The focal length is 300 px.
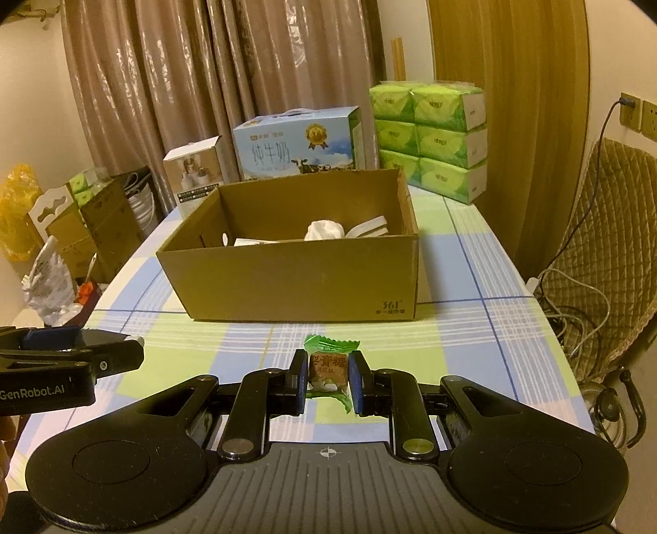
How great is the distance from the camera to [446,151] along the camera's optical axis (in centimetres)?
56.5

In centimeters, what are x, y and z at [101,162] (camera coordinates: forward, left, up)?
(147.4, 146.0, 78.9)

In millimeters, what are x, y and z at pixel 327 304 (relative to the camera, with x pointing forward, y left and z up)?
(383, 0, -25)

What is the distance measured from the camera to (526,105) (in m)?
0.570

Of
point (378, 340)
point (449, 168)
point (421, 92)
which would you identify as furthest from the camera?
point (449, 168)

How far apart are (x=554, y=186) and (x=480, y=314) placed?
674mm

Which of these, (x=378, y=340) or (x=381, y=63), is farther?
(x=381, y=63)

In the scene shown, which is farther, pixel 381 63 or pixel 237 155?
pixel 381 63

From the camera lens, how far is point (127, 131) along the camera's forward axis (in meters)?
1.371

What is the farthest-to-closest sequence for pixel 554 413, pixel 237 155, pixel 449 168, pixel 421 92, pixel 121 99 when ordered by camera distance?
pixel 121 99
pixel 237 155
pixel 449 168
pixel 421 92
pixel 554 413

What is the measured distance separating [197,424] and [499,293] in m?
0.436

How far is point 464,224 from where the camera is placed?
0.545 m

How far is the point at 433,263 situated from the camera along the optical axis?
471 millimetres

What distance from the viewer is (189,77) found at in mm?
1186

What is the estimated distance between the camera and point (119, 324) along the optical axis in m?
0.457

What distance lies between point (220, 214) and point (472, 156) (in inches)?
20.08

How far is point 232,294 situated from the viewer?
39.4 centimetres

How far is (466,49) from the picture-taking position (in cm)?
50.8

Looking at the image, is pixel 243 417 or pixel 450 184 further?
pixel 450 184

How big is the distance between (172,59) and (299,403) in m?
1.778

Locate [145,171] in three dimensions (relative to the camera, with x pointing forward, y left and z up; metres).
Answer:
(1.420, 1.017, 0.632)

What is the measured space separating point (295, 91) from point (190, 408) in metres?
1.543

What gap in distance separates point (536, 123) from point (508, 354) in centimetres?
67.7
